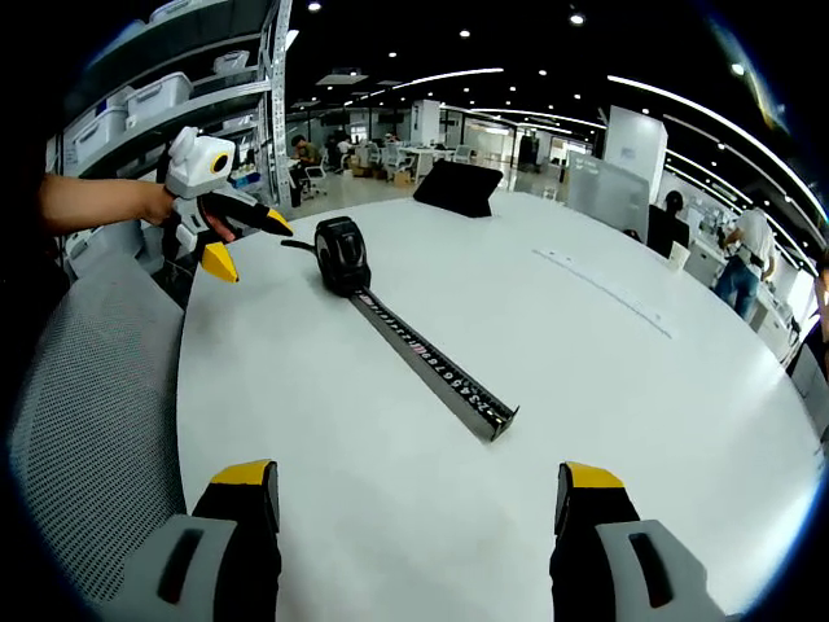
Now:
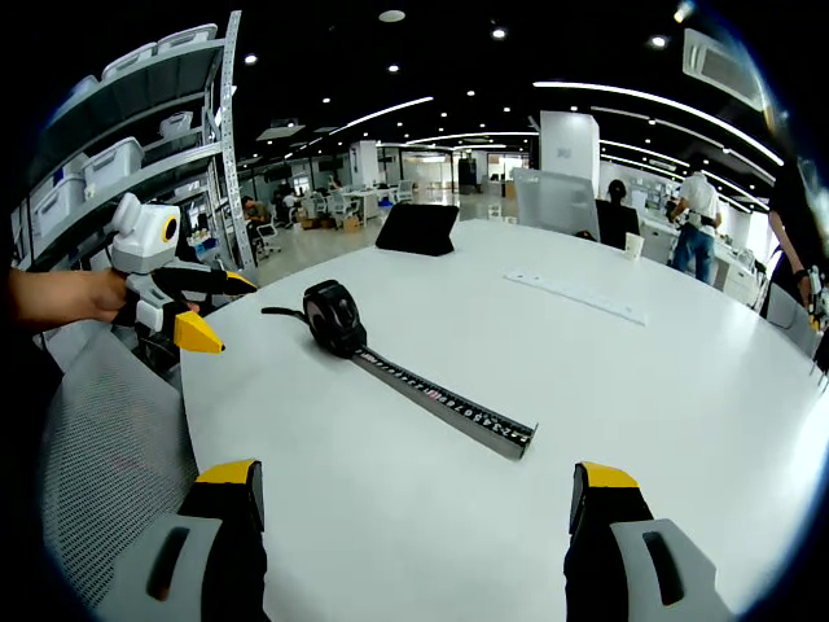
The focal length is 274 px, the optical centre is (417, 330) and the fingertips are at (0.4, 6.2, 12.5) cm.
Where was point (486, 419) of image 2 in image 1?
[465, 387]
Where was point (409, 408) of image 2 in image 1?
[393, 359]
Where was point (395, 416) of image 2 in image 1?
[378, 366]
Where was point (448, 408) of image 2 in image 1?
[429, 367]
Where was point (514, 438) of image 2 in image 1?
[490, 417]
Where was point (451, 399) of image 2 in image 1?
[435, 357]
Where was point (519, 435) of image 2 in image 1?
[495, 415]
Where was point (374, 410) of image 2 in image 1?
[361, 355]
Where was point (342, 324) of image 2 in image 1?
[345, 261]
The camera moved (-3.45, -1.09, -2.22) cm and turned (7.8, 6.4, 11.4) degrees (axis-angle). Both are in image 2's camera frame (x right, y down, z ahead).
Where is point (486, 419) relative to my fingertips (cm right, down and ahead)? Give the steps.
In image 1: (465, 387)
Lens distortion: small
Without the rotation = (465, 387) rotated by (-7.8, -6.4, -11.4) degrees = (449, 418)
Shift in x = 449 - 486 = -37 px
Pixels from centre = 449 - 417 = 32 px
Depth = (focal length * move right - pixels from centre * move ahead) / shift = (274 * (-3.45) - 32 * (-2.22)) / (-37) = (-945.3 - (-71.04)) / (-37) = -874.26 / (-37) = 23.6 cm
Right of the camera ≈ 6.3 cm
Down from the camera ≈ 8.1 cm
Offset = (right, down, depth) - fingertips = (6.3, 8.1, 23.6) - (0.4, 6.2, 12.5) = (5.9, 1.9, 11.1) cm
Between the fingers? no
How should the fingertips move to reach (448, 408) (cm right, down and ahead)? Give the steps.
In image 1: (429, 367)
Lens distortion: small
Without the rotation = (429, 367) rotated by (-7.8, -6.4, -11.4) degrees = (409, 406)
Shift in x = 409 - 448 = -39 px
Pixels from centre = 409 - 417 = -8 px
Depth = (focal length * move right - pixels from centre * move ahead) / shift = (274 * (-3.45) - (-8) * (-2.22)) / (-39) = (-945.3 - 17.76) / (-39) = -963.06 / (-39) = 24.7 cm
Right of the camera ≈ 2.9 cm
Down from the camera ≈ 7.3 cm
Offset = (right, down, depth) - fingertips = (2.9, 7.3, 24.7) - (0.4, 6.2, 12.5) = (2.5, 1.1, 12.2) cm
Between the fingers? no
